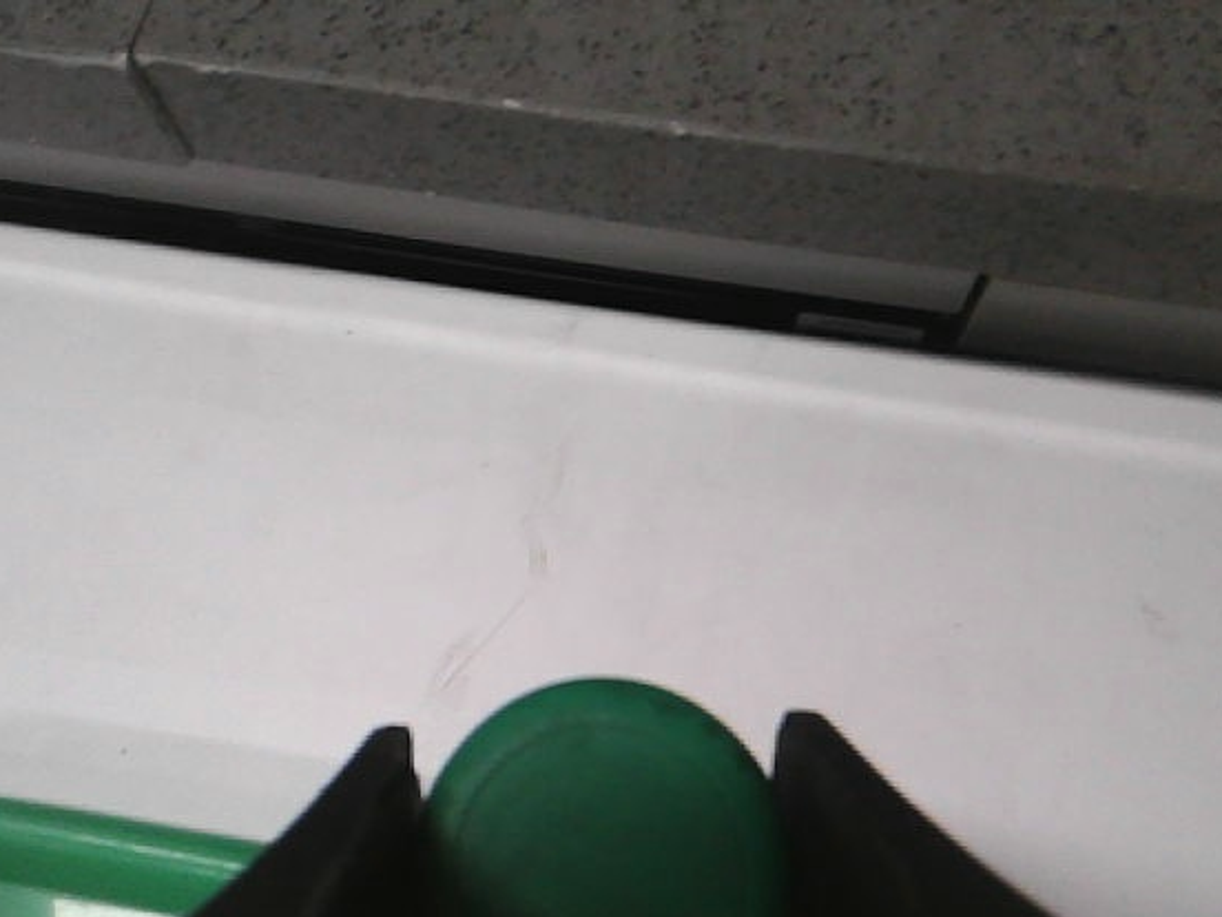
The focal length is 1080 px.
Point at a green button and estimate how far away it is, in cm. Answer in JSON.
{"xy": [603, 907], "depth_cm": 10.0}
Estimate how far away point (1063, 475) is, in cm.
32.2
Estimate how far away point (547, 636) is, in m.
0.311
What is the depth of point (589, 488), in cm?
32.7
